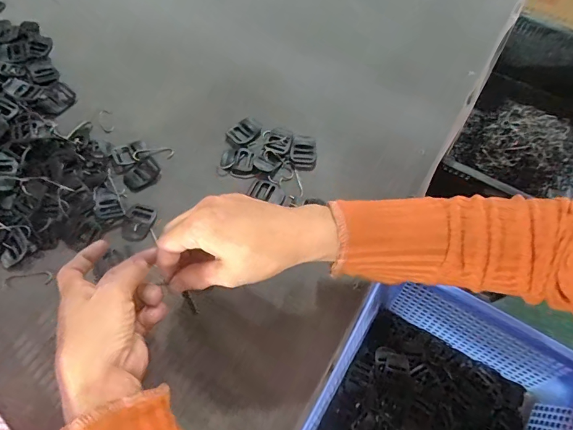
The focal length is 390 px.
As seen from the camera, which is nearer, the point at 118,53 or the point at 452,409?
the point at 452,409

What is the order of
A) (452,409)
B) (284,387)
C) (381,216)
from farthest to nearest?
(452,409)
(284,387)
(381,216)

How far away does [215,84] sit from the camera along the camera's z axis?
1.552 ft

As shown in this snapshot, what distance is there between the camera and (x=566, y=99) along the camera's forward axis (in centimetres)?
70.7

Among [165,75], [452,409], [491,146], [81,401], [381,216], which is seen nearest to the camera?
[81,401]

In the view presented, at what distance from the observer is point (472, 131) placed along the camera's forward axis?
667 millimetres

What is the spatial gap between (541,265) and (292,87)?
1.061 ft

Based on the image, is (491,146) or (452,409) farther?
(491,146)

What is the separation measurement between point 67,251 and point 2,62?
0.284 meters

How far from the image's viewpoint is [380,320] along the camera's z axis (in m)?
0.477

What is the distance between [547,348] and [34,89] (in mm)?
622

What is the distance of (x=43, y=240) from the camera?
1.262ft

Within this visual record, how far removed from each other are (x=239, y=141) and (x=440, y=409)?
1.226 ft

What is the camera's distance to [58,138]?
16.72 inches

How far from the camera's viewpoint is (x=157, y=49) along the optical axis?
49.8cm

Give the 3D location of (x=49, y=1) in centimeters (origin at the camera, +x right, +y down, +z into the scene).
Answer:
(-32.5, -29.3, 53.7)

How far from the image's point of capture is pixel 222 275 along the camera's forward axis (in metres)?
0.279

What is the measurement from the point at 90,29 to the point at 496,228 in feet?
1.756

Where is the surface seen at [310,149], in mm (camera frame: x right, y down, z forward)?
(27, -75, 443)

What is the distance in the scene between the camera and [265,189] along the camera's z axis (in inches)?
16.62

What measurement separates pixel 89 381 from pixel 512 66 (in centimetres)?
79.7

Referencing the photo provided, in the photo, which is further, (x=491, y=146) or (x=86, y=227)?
(x=491, y=146)

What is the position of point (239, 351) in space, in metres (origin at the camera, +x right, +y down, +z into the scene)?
(-0.042, 0.123, 0.349)
